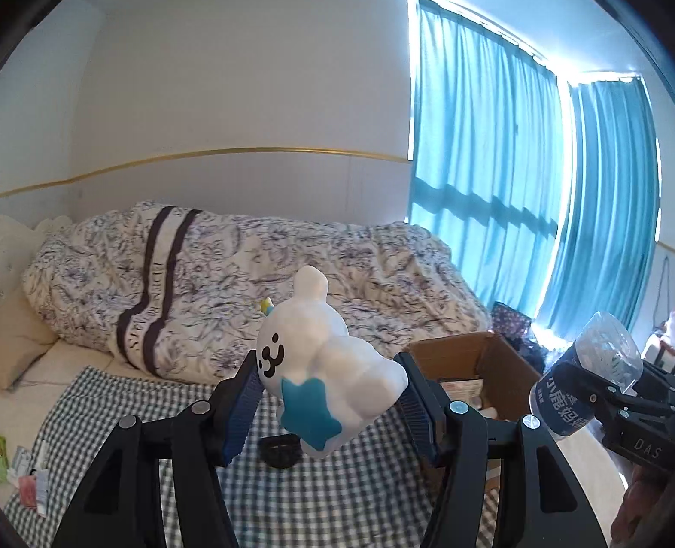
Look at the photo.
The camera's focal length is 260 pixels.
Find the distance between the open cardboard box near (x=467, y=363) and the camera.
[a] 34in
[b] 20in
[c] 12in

b

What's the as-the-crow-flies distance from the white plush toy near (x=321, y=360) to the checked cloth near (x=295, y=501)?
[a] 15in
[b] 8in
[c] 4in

a

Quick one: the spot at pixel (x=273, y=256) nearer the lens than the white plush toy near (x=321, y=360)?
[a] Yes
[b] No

b

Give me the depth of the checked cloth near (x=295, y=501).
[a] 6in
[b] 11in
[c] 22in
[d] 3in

b

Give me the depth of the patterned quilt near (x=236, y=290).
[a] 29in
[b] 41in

a

